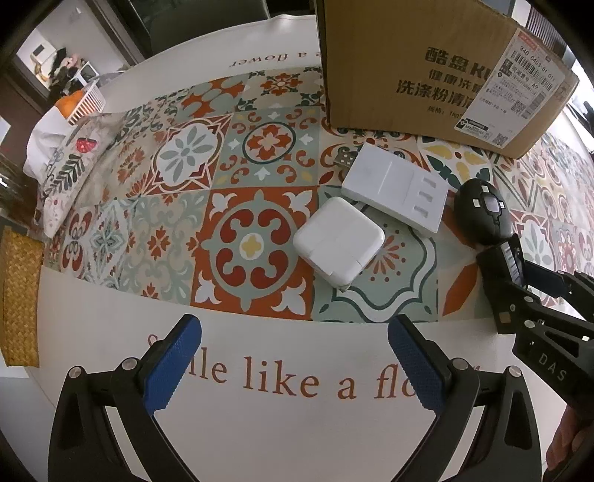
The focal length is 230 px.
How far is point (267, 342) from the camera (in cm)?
14.9
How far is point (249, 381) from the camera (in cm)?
14.3
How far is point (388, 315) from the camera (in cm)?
14.3
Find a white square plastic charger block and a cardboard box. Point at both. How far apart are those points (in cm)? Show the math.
White square plastic charger block: at (339, 240), depth ≈ 13.1 cm
Cardboard box: at (415, 76), depth ≈ 10.8 cm
Gap across the image ≈ 13.2 cm
Depth gap = 13.1 - 10.8 = 2.3 cm
Distance = √(gap across the image² + depth gap²) = √(13.2² + 2.3²) = 13.4 cm
